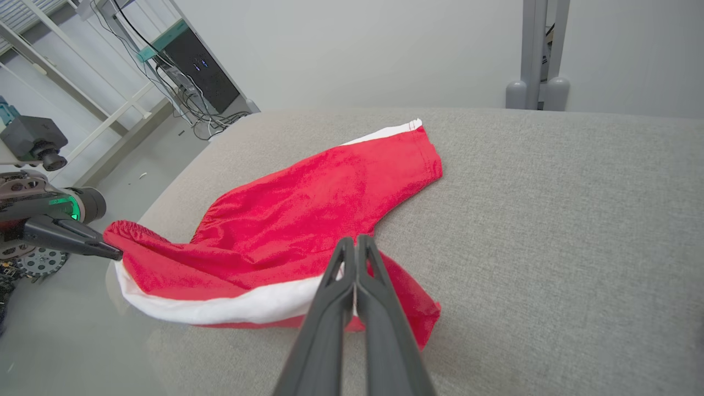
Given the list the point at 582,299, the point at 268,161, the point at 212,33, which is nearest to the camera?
the point at 582,299

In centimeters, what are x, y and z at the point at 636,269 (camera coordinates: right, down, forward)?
(19.7, 3.4, 18.0)

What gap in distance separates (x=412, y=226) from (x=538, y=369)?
164 millimetres

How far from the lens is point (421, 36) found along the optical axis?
1.900ft

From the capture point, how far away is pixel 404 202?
32.7 cm

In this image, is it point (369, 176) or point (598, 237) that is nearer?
point (598, 237)

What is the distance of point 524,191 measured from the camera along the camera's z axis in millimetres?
265

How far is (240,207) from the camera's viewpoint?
0.347 m

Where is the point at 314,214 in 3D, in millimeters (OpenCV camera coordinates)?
(-44, -6, 306)

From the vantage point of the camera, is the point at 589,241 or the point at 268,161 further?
the point at 268,161

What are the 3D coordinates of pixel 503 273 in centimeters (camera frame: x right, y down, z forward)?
(12.3, 4.4, 21.9)

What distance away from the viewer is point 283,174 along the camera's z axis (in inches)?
13.87

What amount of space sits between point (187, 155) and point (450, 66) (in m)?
1.534

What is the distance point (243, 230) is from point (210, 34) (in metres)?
0.835

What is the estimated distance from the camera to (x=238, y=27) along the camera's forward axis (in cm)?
76.4

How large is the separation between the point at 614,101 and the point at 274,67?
0.848 metres

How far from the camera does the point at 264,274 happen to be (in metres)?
0.260

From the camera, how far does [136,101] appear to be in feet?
6.605

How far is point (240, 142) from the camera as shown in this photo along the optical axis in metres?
0.557

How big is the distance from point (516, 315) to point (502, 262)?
47 mm

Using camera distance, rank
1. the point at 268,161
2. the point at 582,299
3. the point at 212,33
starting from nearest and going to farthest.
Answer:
the point at 582,299 < the point at 268,161 < the point at 212,33

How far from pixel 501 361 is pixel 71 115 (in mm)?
2745

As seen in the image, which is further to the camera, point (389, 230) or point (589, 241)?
point (389, 230)
